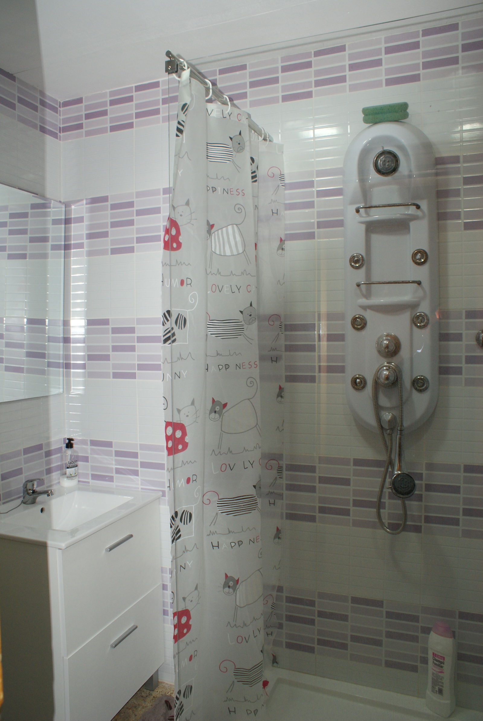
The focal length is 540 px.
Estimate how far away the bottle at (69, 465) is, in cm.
225.2
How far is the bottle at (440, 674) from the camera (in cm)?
177.3
